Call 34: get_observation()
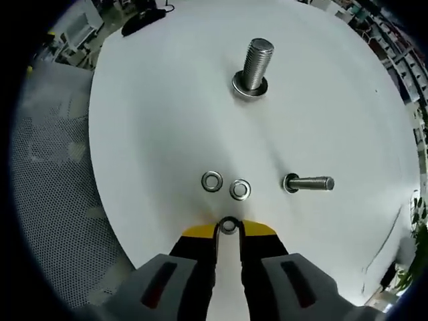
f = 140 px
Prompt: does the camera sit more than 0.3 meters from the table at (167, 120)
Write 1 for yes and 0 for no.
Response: 0

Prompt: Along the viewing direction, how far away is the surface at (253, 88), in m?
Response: 0.122 meters

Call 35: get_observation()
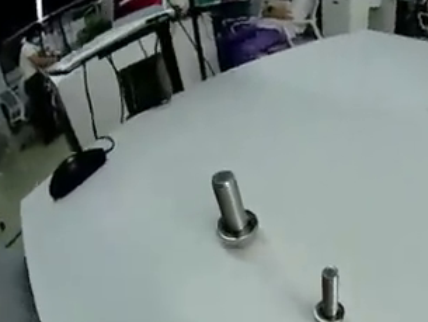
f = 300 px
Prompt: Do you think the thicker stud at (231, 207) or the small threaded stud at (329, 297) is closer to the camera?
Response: The small threaded stud

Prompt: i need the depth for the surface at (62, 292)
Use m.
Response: 0.270 meters

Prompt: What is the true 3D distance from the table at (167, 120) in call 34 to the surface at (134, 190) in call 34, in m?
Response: 0.081 meters

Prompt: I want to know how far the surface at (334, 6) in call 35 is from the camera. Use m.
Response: 3.122 meters

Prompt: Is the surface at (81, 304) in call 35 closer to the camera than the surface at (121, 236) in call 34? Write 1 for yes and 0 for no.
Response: 0

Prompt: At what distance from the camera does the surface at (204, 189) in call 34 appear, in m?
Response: 0.128 meters

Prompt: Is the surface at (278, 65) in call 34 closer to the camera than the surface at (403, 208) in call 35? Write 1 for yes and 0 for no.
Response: 1

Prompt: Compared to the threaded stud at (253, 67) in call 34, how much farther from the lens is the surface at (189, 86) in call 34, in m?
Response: 0.046 meters

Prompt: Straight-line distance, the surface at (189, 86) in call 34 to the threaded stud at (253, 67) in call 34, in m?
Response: 0.078 meters

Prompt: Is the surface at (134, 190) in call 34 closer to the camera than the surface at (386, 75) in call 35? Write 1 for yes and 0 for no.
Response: 1

